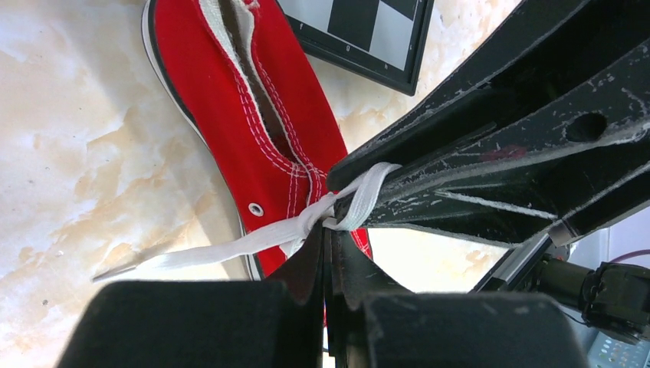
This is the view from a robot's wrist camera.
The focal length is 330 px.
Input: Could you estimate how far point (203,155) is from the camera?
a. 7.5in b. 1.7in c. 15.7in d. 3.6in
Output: a
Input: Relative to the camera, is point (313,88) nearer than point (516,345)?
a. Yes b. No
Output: b
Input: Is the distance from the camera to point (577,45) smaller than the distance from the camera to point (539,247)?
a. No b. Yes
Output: b
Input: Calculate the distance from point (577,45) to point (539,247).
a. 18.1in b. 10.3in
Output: a
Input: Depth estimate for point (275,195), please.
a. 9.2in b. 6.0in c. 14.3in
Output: b
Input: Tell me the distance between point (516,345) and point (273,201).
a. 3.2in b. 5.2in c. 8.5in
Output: b
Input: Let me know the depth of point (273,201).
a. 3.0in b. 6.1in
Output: b
